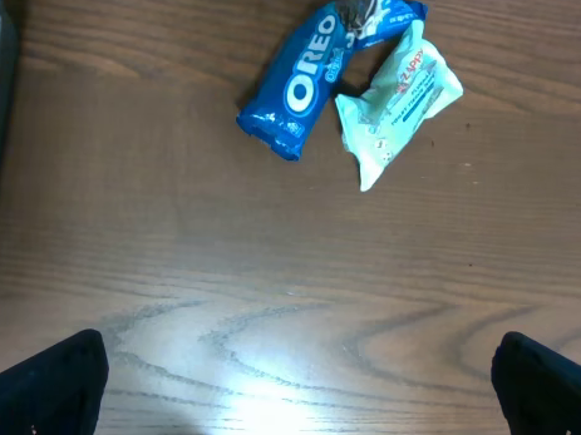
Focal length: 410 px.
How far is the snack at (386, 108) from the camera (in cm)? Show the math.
Actual size ≈ 10.6 cm
Endpoints: (346, 149), (440, 55)
Size in pixels = √((440 − 346)² + (149 − 55)²) = 133 px
Distance = focal length × actual size ÷ size in pixels = 410 × 10.6 ÷ 133 = 32.7 cm
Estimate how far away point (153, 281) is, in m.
0.34
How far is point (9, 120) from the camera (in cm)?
32.1
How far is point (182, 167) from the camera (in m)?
0.34
